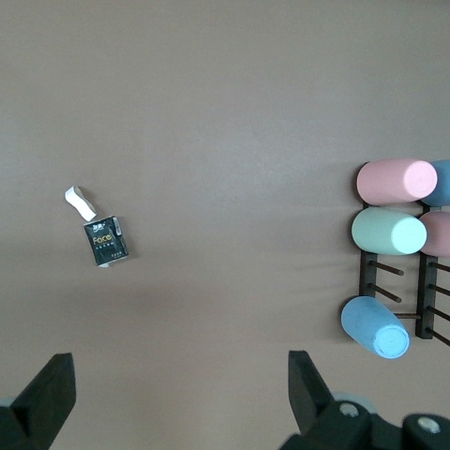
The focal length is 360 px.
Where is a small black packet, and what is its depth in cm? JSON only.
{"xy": [104, 233], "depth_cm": 60.9}
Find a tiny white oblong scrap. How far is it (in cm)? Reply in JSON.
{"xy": [75, 197], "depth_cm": 61.0}
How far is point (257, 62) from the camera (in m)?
0.611
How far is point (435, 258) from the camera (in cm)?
62.8
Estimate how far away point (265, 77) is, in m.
0.613
